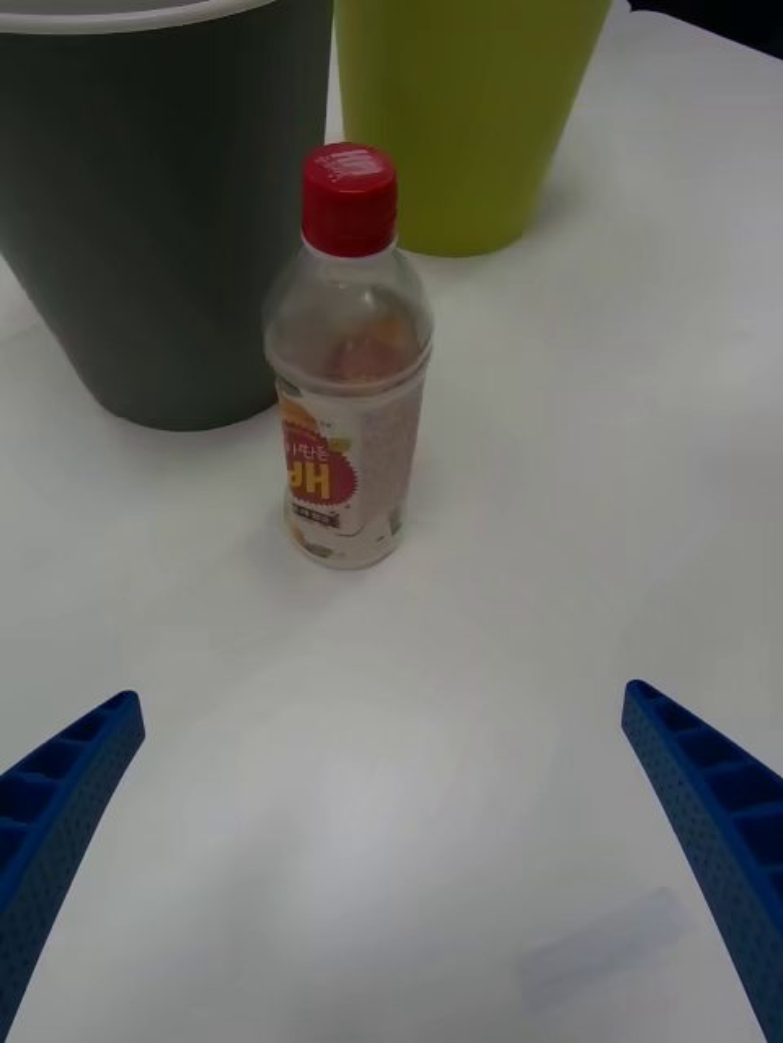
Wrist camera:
- What's the grasp width for the bottle @ (x=346, y=367) (centimetres)? Roughly is fine.
- About 6 cm
